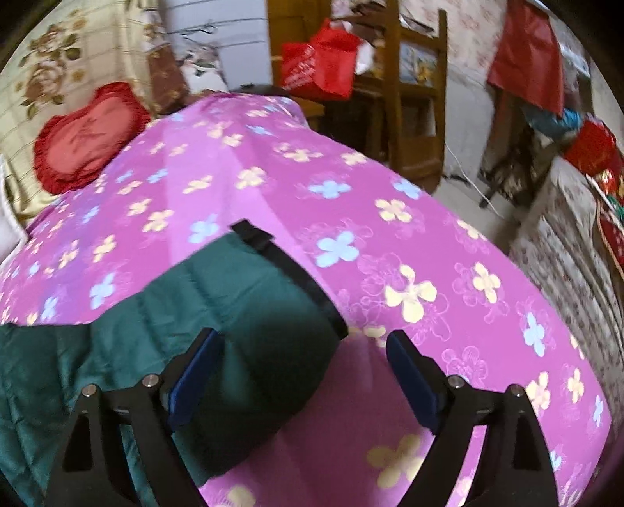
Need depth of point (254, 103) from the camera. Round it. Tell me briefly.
Measured from the camera, point (254, 103) is 18 in away.

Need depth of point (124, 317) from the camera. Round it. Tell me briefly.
Measured from the camera, point (124, 317) is 5 in away.

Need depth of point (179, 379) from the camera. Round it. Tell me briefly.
Measured from the camera, point (179, 379) is 3 in away.

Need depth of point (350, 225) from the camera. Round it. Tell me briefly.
Measured from the camera, point (350, 225) is 9 in away.

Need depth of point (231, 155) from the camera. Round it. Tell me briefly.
Measured from the camera, point (231, 155) is 12 in away.

